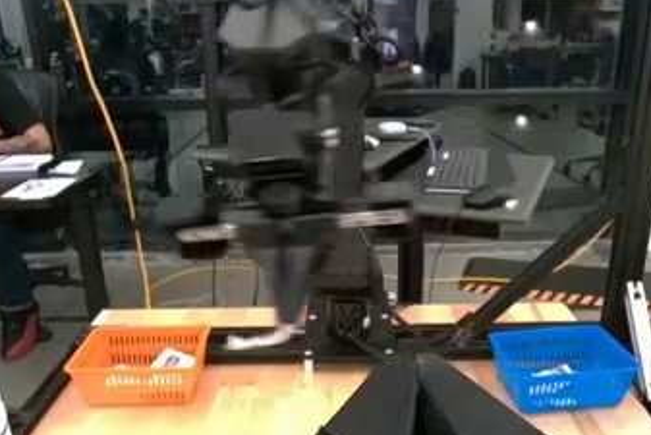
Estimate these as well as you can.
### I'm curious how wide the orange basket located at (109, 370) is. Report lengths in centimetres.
15.6 centimetres

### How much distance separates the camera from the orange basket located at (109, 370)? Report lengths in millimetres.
732 millimetres

